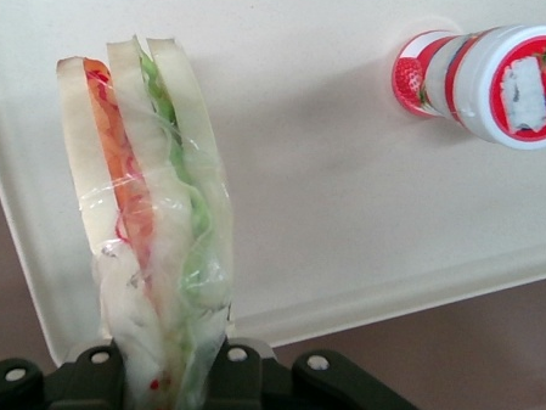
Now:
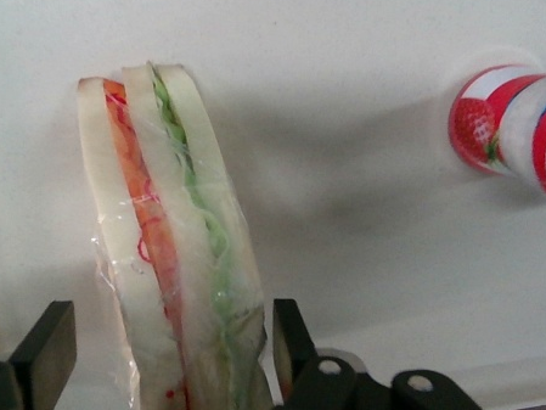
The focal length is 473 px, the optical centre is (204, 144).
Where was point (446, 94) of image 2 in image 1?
[389, 55]
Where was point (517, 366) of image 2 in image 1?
[457, 269]
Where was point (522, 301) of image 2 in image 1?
[458, 217]
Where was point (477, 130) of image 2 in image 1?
[411, 82]
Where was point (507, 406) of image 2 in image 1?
[450, 300]
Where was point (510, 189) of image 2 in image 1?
[443, 128]
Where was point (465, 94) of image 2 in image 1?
[402, 54]
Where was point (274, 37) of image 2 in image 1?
[251, 18]
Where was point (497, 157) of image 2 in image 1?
[426, 100]
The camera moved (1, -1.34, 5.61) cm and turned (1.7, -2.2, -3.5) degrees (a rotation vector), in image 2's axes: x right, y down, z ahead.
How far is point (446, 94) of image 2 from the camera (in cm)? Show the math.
Match in image 1: (389, 55)
Lens distortion: small
Corrected for the turn = (389, 55) rotated by (-1.7, 2.2, 3.5) degrees = (414, 80)
Parallax in x = 414 − 446 = -32 px
Pixels from centre = 414 − 204 = 210 px
Depth = (focal length × move right − pixels from centre × move ahead) ÷ parallax = (473 × 1 − 210 × 5.61) ÷ (-32) = (473 − 1178.1) ÷ (-32) = -705.1 ÷ (-32) = 22.0 cm
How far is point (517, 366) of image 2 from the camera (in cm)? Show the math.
Match in image 1: (457, 269)
Lens distortion: small
Corrected for the turn = (457, 269) rotated by (-1.7, 2.2, 3.5) degrees = (474, 303)
Parallax in y = 303 − 366 = -63 px
Pixels from centre = 303 − 144 = 159 px
Depth = (focal length × move down − pixels from centre × move ahead) ÷ parallax = (473 × (-1.34) − 159 × 5.61) ÷ (-63) = (-633.82 − 891.99) ÷ (-63) = -1525.81 ÷ (-63) = 24.2 cm
